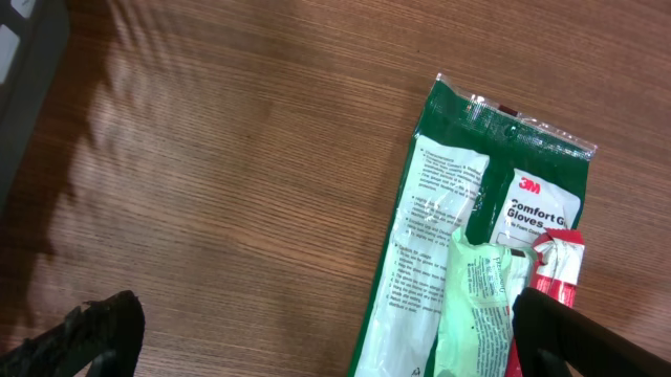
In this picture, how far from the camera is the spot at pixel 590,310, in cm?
Approximately 24.9 centimetres.
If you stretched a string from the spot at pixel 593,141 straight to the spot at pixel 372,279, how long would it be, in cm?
Approximately 21.2 centimetres.
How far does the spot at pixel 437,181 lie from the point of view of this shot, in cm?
Approximately 22.8 centimetres.
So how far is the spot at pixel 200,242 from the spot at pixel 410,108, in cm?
Approximately 17.3 centimetres.
